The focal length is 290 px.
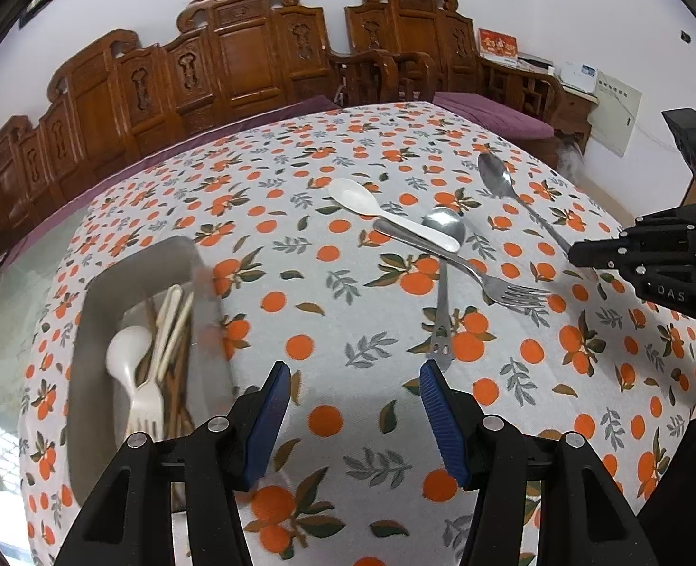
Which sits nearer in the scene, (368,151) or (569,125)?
(368,151)

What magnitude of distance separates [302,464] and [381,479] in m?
0.047

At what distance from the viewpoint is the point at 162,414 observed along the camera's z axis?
15.2 centimetres

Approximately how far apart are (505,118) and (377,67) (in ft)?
1.662

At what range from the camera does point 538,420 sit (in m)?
0.149

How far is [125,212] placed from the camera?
0.378 meters

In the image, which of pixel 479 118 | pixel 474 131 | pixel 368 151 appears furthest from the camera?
pixel 479 118

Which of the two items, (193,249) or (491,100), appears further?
(491,100)

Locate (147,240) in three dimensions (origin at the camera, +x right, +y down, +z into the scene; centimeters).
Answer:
(-26.0, -5.7, 31.1)

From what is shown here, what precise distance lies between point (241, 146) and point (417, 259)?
1.381ft

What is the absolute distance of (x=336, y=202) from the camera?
31.9 centimetres

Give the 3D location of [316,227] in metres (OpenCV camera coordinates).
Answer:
(-0.032, -0.056, 0.291)

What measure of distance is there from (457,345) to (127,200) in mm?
570

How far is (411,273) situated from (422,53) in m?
0.771

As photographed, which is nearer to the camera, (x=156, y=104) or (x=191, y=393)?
(x=191, y=393)

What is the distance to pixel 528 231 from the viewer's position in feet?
0.902

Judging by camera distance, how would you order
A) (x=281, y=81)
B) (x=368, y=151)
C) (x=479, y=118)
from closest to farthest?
(x=368, y=151) → (x=479, y=118) → (x=281, y=81)

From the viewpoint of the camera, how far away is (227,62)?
2.841 feet

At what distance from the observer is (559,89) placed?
0.747 m

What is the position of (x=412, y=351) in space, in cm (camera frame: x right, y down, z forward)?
(4.5, 4.7, 19.4)

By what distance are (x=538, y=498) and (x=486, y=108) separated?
122.2 centimetres

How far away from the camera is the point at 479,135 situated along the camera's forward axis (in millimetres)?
470

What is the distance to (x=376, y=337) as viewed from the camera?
0.204 m
